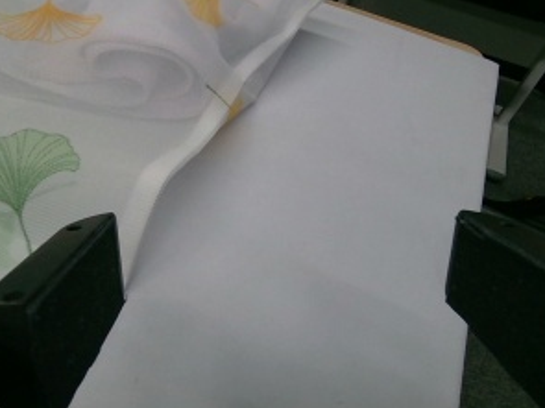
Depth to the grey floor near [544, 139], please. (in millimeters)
Maybe 1600 mm.

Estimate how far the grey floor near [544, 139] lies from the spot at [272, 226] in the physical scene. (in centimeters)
Somewhere around 177.4 cm.

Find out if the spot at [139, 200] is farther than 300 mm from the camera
nope

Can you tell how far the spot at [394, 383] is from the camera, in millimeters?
Around 153 mm.

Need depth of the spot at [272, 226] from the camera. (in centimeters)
That's 19.2 cm.

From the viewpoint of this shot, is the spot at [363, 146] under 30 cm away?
yep

